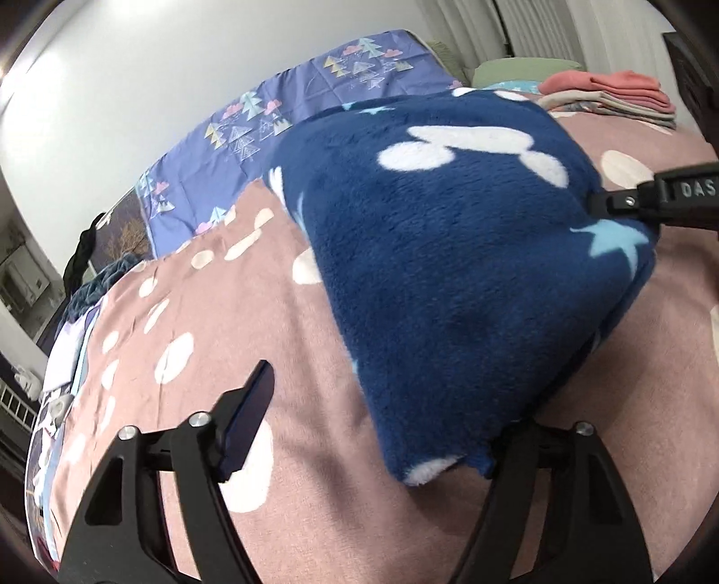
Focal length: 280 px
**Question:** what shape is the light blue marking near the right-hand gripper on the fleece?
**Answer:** A star.

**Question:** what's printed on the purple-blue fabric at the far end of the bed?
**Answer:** Small triangular trees in pink, white, yellow and teal.

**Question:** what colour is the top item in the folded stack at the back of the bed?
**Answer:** The top folded item is coral pink.

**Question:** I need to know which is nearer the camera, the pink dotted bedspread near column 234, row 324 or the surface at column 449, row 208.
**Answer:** surface at column 449, row 208

